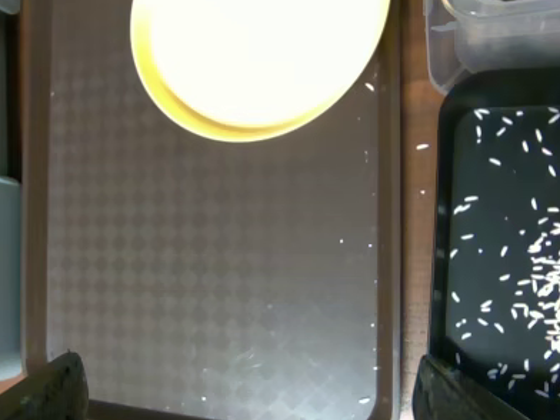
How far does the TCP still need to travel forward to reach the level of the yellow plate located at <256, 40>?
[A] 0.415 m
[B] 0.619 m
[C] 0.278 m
C
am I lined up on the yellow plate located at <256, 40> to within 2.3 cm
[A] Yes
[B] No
B
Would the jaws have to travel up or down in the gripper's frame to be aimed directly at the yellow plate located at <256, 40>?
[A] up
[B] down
A
